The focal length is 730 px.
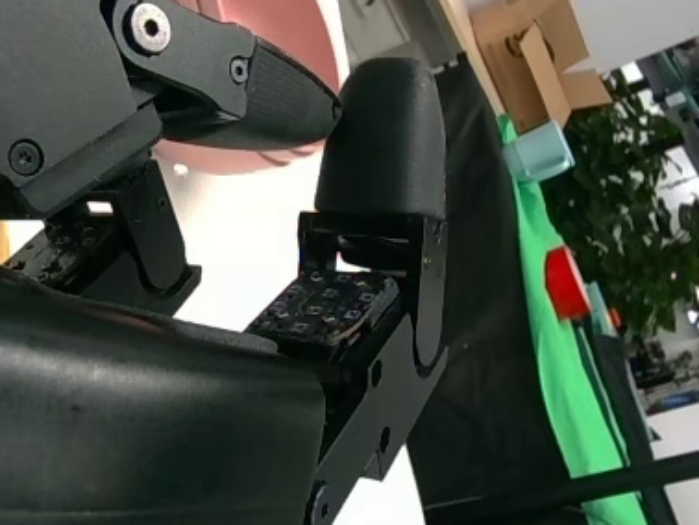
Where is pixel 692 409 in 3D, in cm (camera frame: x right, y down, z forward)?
(95.6, 40.8, 207.0)

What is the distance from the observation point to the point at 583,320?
1136 millimetres

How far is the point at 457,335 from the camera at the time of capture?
990mm

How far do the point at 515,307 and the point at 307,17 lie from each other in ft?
2.083

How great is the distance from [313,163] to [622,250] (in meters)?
3.115

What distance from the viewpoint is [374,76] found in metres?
0.146

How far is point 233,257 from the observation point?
1.432 ft

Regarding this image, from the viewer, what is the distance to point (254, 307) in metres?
0.438

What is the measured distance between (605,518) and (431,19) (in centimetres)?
147.8

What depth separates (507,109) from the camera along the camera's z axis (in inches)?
84.82

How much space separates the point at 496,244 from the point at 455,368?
7.17 inches

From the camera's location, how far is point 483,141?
1096mm

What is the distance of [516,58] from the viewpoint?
207.5cm

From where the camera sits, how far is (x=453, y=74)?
1166 millimetres

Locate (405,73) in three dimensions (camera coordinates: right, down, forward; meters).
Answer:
(0.011, -0.038, 0.144)

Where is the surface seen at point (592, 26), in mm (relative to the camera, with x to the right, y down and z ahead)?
(787, -763, 2317)
